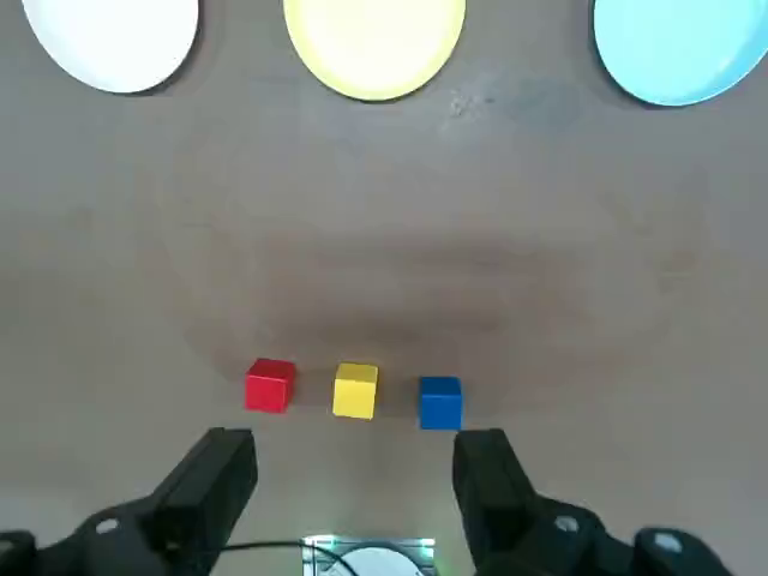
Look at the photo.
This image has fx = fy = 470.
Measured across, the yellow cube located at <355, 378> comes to 48 millimetres.
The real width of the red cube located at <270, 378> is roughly 56 millimetres.
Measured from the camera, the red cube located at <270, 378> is 553 millimetres away.
